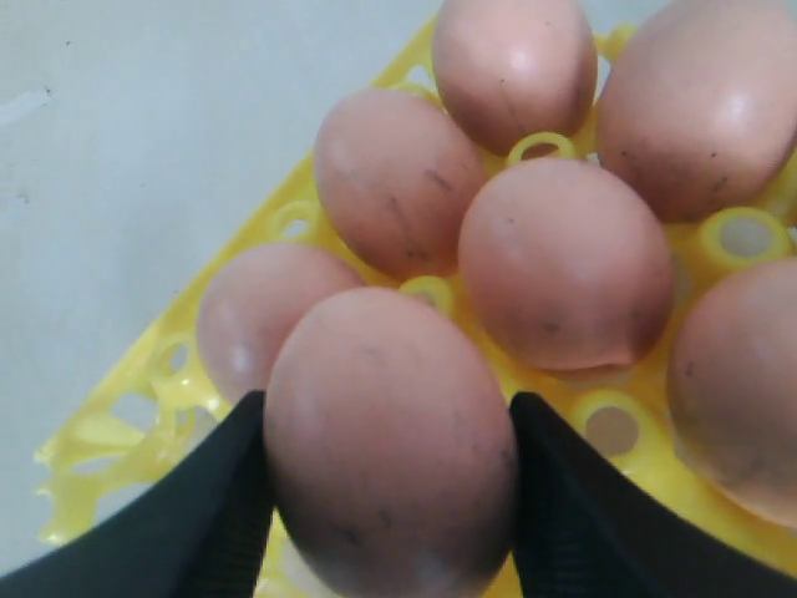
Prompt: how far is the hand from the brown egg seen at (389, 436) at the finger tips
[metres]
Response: 0.035 metres

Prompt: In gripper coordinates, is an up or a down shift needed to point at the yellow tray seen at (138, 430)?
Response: down

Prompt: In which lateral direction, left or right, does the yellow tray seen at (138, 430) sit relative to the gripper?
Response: left

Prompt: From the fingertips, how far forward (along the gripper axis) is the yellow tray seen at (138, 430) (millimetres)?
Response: 60 millimetres

